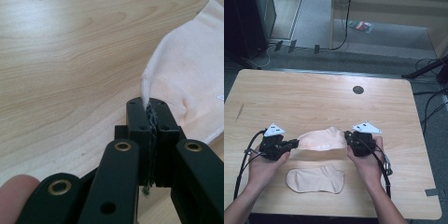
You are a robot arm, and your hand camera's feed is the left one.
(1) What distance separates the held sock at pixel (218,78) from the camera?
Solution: 0.15 m
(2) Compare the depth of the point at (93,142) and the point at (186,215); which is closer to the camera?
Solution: the point at (186,215)
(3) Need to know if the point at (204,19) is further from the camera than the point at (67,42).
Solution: no
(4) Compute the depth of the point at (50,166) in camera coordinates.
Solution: 0.14 m
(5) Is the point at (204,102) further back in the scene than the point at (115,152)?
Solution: yes
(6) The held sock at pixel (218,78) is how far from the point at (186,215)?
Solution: 0.11 m
